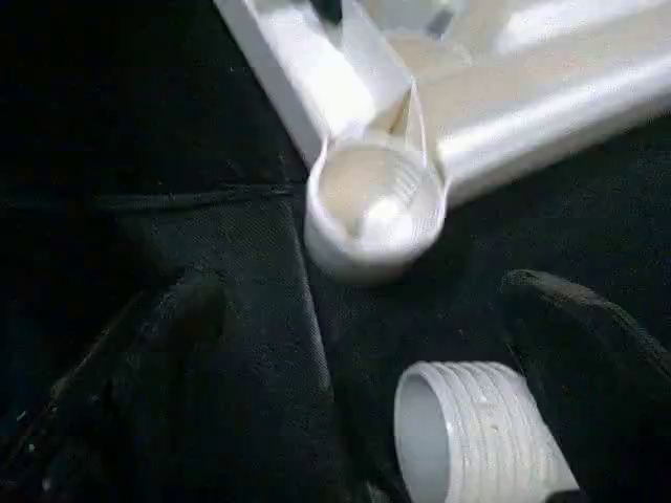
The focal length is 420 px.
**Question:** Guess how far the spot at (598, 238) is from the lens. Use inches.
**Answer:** 9.3 in

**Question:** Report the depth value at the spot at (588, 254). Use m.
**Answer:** 0.231 m

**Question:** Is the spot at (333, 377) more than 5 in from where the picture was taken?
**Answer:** yes

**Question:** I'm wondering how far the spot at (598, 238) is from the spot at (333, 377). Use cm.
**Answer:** 17.5 cm

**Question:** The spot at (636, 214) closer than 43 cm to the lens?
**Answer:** yes

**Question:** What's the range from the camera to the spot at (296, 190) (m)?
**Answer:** 0.214 m

